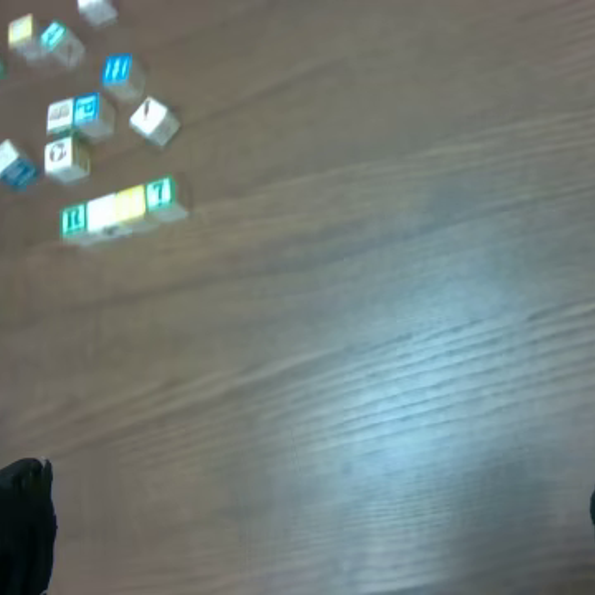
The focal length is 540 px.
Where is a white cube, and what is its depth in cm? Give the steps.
Position in the image: (66, 166)
Edge pixels: (67, 138), (67, 182)
Apparent size = 182 − 138 = 44 px
Physical size ≈ 4.4 cm
Distance from the camera = focal length × physical size / apparent size = 540 × 4.4 / 44 = 54.0 cm
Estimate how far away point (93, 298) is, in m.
0.511
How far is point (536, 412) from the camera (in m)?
0.392
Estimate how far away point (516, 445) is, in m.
0.389
